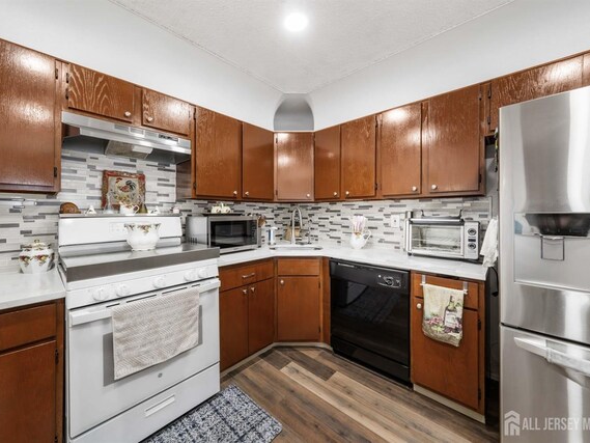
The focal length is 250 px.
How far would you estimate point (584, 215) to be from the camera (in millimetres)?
1151

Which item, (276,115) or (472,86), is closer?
(472,86)

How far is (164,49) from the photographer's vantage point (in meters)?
1.99

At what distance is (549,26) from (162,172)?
2922 millimetres

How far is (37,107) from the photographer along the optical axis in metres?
1.37

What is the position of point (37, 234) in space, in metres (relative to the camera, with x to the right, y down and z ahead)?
(-1.68, 0.09, 1.57)

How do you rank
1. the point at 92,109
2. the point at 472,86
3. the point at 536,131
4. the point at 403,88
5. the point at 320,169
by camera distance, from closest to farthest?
the point at 536,131
the point at 92,109
the point at 472,86
the point at 403,88
the point at 320,169

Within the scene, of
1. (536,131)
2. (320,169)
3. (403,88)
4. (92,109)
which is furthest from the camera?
(320,169)

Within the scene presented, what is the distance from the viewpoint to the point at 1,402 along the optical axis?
1009mm

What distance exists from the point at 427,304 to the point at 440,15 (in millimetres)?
2045

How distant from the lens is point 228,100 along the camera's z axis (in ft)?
8.18

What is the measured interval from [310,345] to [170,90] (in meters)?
2.63

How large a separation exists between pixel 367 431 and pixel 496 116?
2.19 m

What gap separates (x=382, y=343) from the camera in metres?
2.05

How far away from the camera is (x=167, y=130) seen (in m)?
1.94

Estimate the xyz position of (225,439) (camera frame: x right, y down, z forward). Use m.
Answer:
(-0.41, 1.27, 1.46)

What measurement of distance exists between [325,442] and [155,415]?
3.28 feet

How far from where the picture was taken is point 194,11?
1.75 m

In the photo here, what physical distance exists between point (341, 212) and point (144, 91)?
220 centimetres

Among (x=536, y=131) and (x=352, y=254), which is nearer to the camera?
(x=536, y=131)

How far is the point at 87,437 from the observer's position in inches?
47.2

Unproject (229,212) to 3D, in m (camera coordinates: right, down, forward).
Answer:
(-0.65, -0.09, 2.47)

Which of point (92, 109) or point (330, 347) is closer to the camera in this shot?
point (92, 109)
